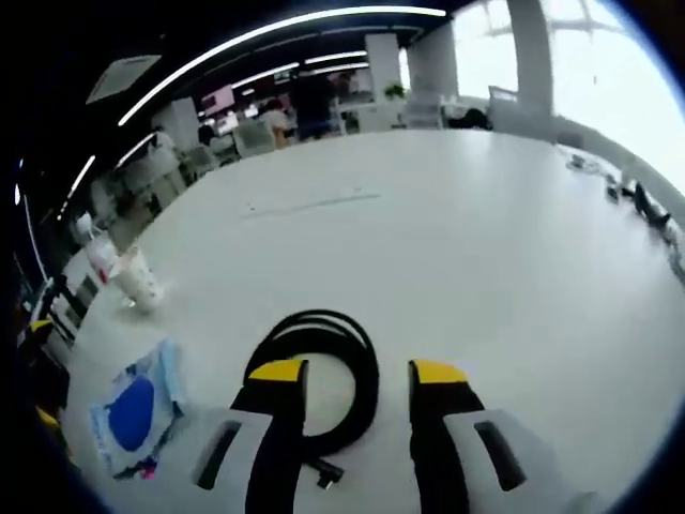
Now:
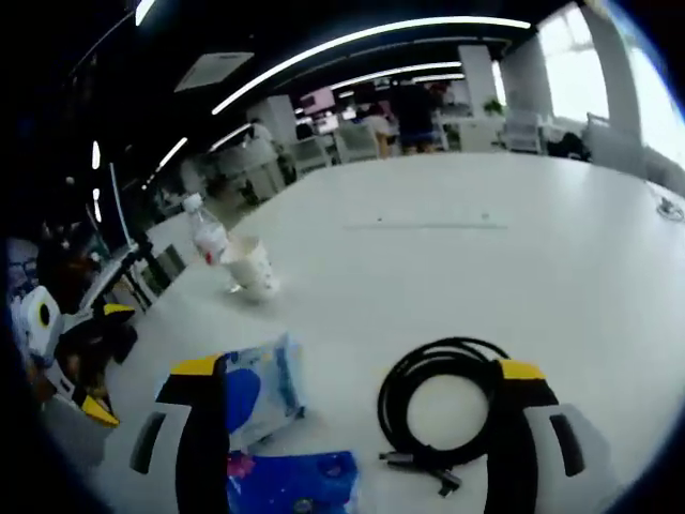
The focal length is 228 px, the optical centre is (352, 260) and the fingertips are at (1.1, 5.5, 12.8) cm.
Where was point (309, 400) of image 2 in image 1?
[189, 397]
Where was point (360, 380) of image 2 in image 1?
[233, 369]
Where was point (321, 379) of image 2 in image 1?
[200, 376]
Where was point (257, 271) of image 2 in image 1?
[138, 280]
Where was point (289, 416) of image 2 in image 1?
[170, 416]
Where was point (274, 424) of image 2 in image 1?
[162, 426]
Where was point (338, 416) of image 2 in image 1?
[212, 407]
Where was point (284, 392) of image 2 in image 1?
[165, 394]
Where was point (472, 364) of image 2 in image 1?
[334, 339]
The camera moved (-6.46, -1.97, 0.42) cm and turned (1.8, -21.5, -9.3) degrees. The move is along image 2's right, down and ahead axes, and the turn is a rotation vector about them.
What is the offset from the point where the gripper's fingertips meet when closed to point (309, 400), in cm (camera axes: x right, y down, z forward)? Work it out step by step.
Match in image 1: (189, 397)
Lens distortion: too large to triangulate
Depth ≈ 17.7 cm
Right of the camera ≈ -4.0 cm
Down from the camera ≈ 12.7 cm
From the fingertips = (right, down, depth) − fingertips = (-4.0, 12.7, 17.7) − (1.1, 5.5, 12.8) = (-5.1, 7.2, 4.9) cm
Is that point where the fingertips would close? no
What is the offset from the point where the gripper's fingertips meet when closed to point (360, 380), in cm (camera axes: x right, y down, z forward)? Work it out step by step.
Match in image 1: (233, 369)
Lens distortion: too large to triangulate
Depth ≈ 18.5 cm
Right of the camera ≈ 0.6 cm
Down from the camera ≈ 10.8 cm
From the fingertips = (right, down, depth) − fingertips = (0.6, 10.8, 18.5) − (1.1, 5.5, 12.8) = (-0.5, 5.3, 5.7) cm
Is that point where the fingertips would close? no
